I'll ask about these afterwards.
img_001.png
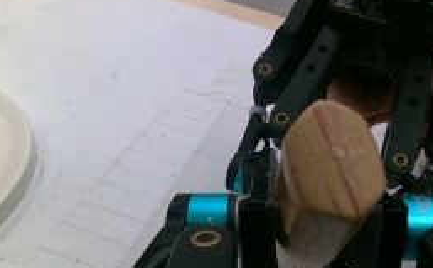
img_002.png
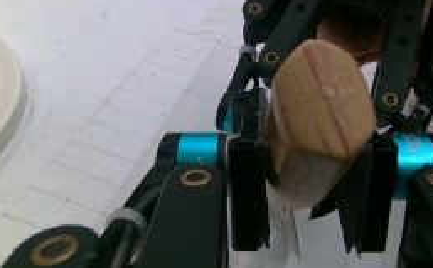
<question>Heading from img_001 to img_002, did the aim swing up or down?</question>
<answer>Down</answer>
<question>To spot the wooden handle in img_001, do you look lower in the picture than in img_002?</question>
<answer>Yes</answer>
